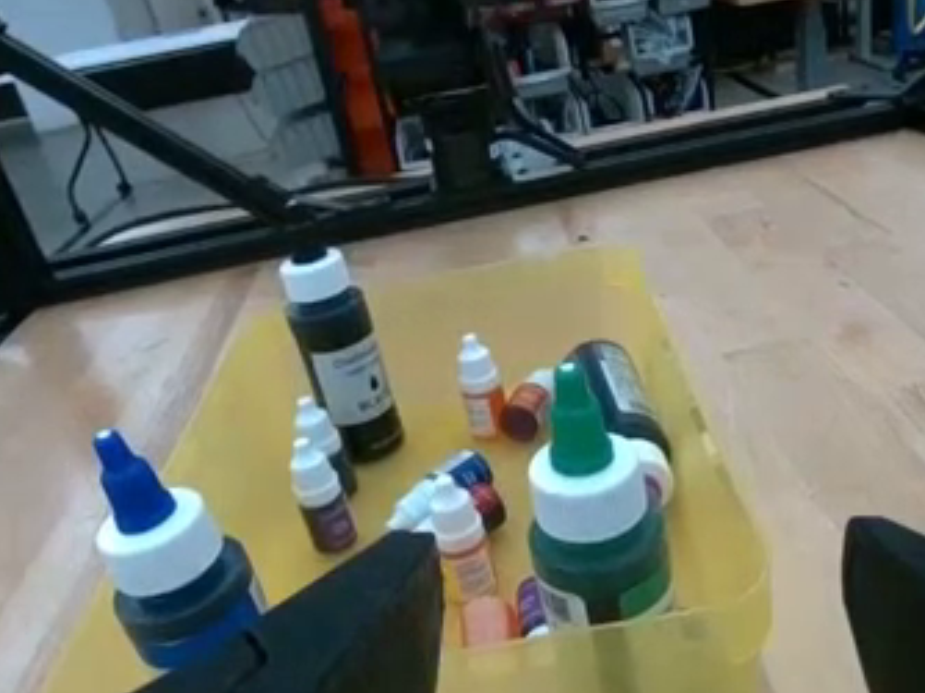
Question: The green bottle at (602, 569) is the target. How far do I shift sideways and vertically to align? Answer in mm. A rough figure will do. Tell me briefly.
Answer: Go 1 mm to the left and 47 mm down.

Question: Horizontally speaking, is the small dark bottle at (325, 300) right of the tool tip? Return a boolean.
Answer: false

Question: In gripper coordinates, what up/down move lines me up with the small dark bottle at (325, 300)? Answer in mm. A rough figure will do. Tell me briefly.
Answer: Shift 36 mm down.

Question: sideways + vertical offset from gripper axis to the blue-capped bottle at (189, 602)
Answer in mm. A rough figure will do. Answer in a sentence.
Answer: Move the gripper 97 mm to the left and 62 mm down.

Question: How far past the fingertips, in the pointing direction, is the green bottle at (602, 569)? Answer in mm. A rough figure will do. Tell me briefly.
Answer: About 73 mm.

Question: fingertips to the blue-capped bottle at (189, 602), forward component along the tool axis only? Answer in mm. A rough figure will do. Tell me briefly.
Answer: The blue-capped bottle at (189, 602) is 83 mm ahead.

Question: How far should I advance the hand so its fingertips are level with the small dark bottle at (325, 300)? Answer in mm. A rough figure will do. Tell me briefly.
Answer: 262 mm ahead.

